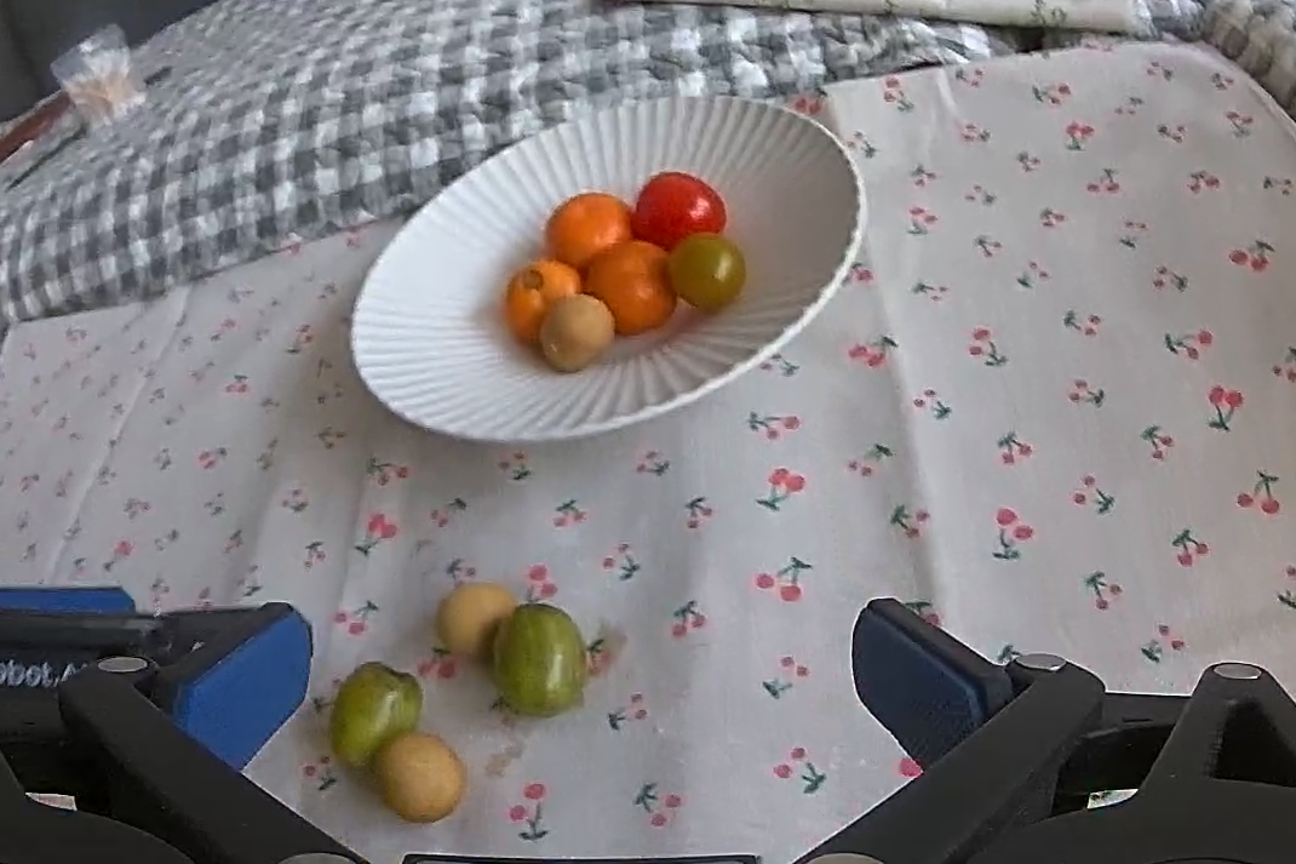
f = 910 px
Prompt: Is the width of the green fruit at <537, 642> smaller than 4 centimetres? Answer in JSON.
Response: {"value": true}

Prompt: The small packet is fixed. To meet it, should the pale yellow fruit at <423, 778> go farther from the camera or closer to the camera? Reply with one of those two words. Answer in JSON.
Response: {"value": "farther"}

Prompt: If the robot picked up the small packet, would it need to carry it left or right to reach the green fruit at <537, 642>? Answer in JSON.
Response: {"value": "right"}

Prompt: Does sliding the small packet across to the white ribbed plate at <436, 352> bring it closer to the camera or take it farther from the camera? Answer in JSON.
Response: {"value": "closer"}

